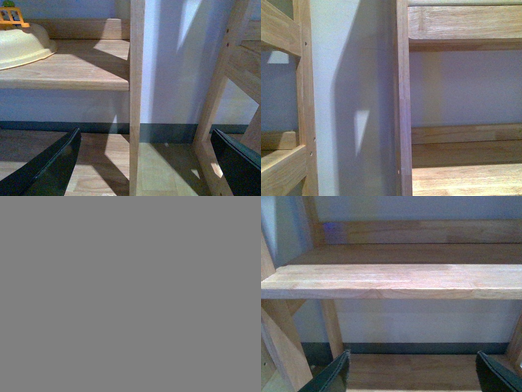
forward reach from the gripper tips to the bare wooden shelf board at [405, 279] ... 21.0 cm.
